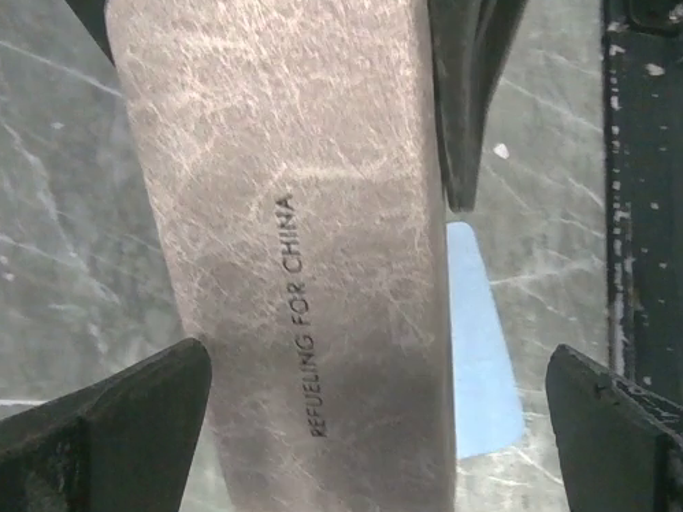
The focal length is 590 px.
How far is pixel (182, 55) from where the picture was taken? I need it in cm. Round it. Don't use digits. thirteen centimetres
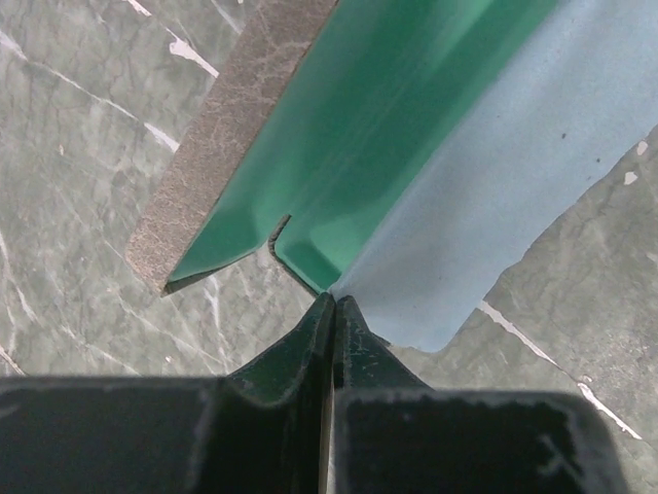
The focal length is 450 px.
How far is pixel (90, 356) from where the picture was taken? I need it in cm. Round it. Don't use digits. twenty-six centimetres
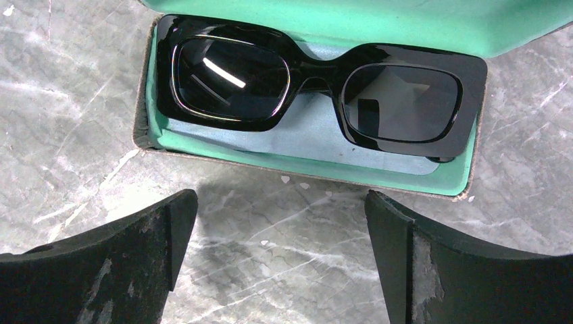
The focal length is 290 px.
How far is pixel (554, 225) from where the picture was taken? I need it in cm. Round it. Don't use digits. fifteen centimetres
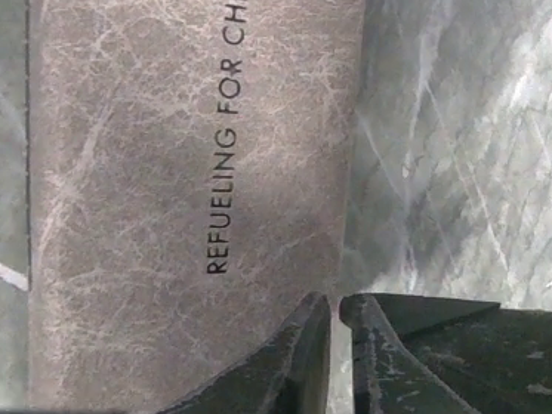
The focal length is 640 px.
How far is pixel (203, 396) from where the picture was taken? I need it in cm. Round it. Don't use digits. nine centimetres
